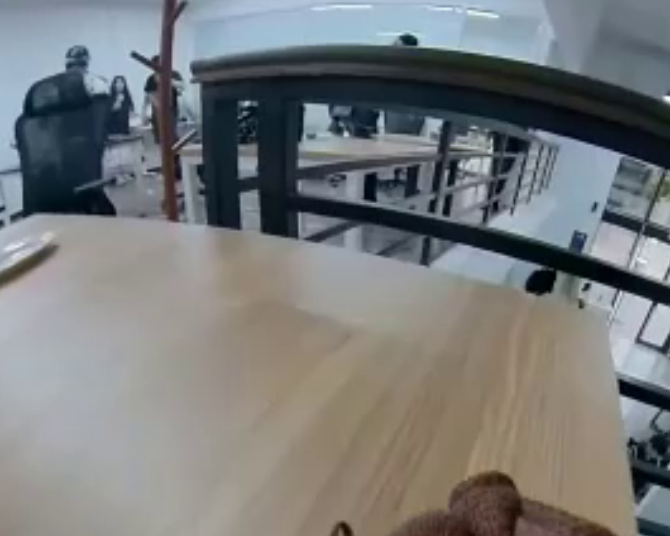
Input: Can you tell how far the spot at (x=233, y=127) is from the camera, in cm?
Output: 76 cm.
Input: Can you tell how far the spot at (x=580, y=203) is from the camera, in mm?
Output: 5108 mm.
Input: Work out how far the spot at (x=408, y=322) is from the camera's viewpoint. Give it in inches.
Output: 14 in.
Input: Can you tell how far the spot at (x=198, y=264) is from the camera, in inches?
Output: 20 in.
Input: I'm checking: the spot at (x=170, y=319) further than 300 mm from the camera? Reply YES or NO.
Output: YES.
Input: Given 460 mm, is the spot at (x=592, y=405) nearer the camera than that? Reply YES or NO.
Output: YES.
